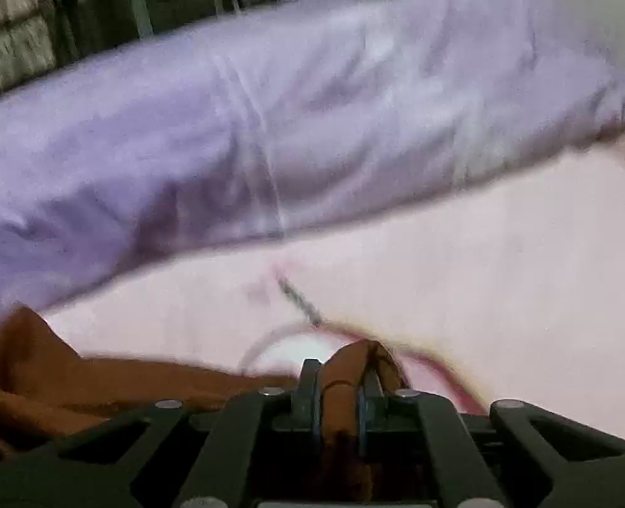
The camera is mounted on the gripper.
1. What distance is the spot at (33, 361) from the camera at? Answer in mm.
Looks like 298 mm.
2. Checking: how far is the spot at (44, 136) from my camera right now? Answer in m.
Roughly 0.584 m.
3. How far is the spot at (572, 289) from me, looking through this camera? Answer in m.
0.296 m from the camera.
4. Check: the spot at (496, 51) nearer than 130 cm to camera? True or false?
True.
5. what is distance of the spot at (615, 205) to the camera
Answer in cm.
Looks like 35.5 cm.
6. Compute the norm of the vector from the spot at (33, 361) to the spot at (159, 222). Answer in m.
Around 0.170 m, point to point.
